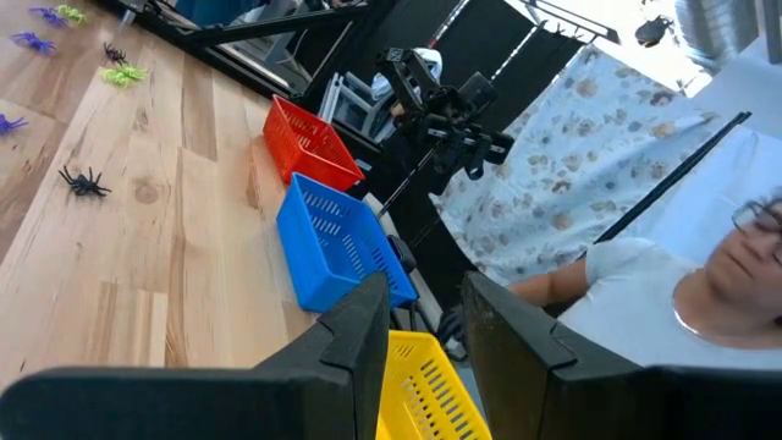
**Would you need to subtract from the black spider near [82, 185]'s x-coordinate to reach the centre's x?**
no

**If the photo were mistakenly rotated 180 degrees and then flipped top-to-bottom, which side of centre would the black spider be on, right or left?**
right

